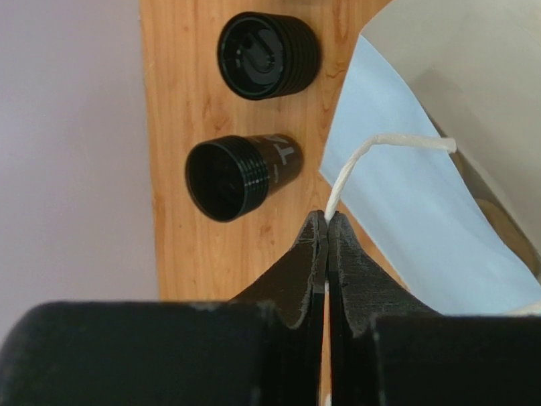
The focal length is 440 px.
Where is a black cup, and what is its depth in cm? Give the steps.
Position in the image: (269, 53)
Endpoints: (217, 55), (321, 55)
Size in pixels = 321 - 217 = 104 px
True size: about 11.3 cm
Depth = focal length * true size / size in pixels = 440 * 11.3 / 104 = 47.8 cm
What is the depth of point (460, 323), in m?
0.03
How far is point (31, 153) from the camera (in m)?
0.55
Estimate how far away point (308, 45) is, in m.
0.48
